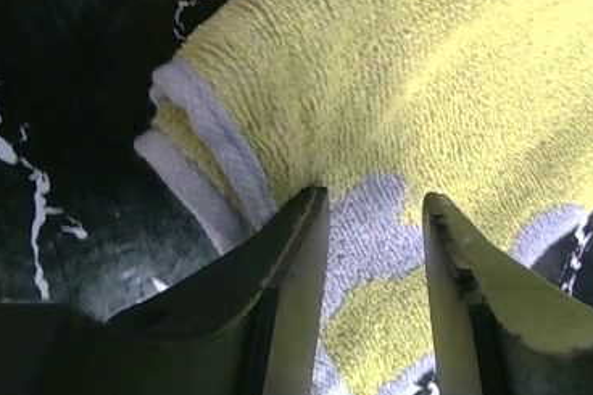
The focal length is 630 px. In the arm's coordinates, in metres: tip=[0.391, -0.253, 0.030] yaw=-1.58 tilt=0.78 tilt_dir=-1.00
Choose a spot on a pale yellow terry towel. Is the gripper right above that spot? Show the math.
Pale yellow terry towel: pixel (513, 34)
Spot straight below the gripper: (372, 209)
Offset right in the image ≈ 0.044 m
Offset up in the image ≈ 0.034 m
Image right, in the arm's axes = (cos(yaw), sin(yaw)) = (cos(-1.58), sin(-1.58)) = (-0.009, -1.000)
Image up, in the arm's axes = (-sin(yaw), cos(yaw)) = (1.000, -0.009)
Move = offset right * image right + offset up * image up = 0.044 * (-0.009, -1.000) + 0.034 * (1.000, -0.009) = (0.034, -0.044) m
Goal = tip + move = (0.391, -0.253) + (0.034, -0.044) = (0.425, -0.297) m
Distance to move = sqrt(0.034^2 + (-0.044)^2) = 0.056 m
Lined up (within 0.02 m)? 0.056 >= 0.02, so no
